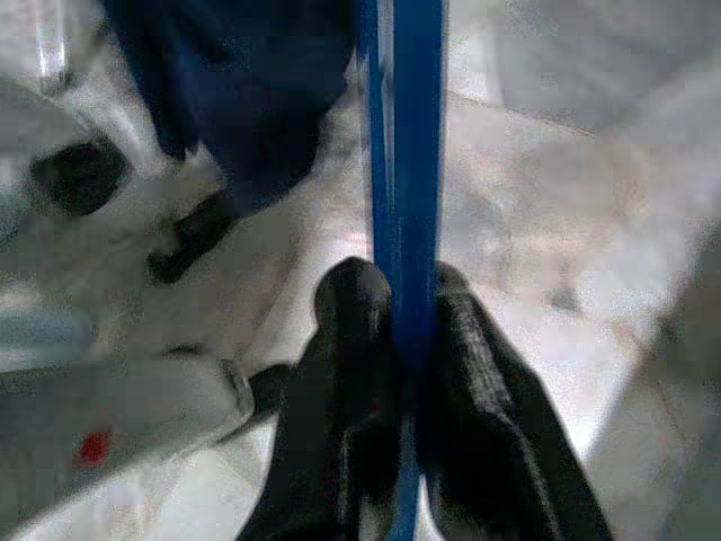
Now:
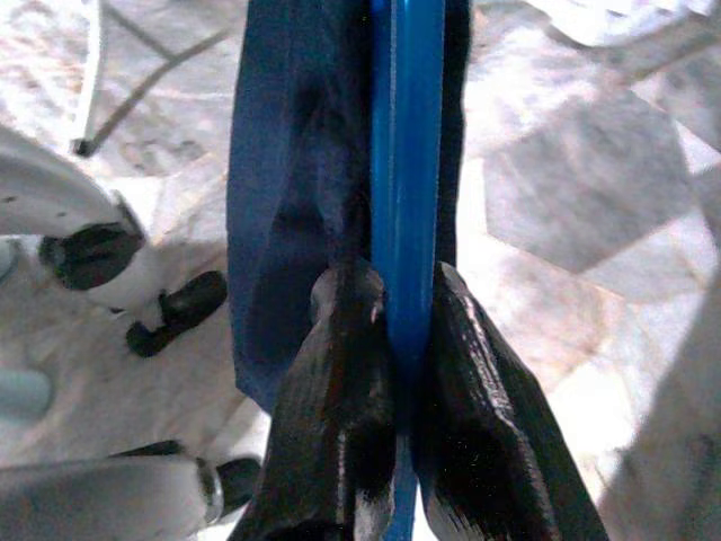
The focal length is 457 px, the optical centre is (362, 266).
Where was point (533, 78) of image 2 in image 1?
out of view
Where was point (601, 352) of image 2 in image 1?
[639, 216]
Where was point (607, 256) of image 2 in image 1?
[640, 114]
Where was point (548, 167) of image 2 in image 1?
[567, 20]
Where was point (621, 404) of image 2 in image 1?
[660, 270]
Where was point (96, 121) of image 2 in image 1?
[74, 51]
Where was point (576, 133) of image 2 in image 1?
out of view
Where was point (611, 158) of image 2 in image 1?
out of view
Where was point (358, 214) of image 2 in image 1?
moved
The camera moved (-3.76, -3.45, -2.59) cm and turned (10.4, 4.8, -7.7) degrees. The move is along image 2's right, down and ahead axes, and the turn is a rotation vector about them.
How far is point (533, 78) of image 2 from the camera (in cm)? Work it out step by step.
Same point in image 1: out of view, so can't triangulate
Estimated depth ≈ 98.5 cm
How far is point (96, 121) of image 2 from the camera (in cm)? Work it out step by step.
Same point in image 1: (74, 51)
Lens distortion: small
Without the rotation = (74, 51) rotated by (-10.4, -4.8, 7.7) degrees = (68, 99)
Parallax in x = 68 − 96 = -28 px
Pixels from centre = 68 − 362 = -294 px
Depth = (focal length × move right − pixels from centre × move ahead) ÷ parallax = (457 × (-3.76) − (-294) × (-2.59)) ÷ (-28) = (-1718.32 − 761.46) ÷ (-28) = -2479.78 ÷ (-28) = 88.6 cm
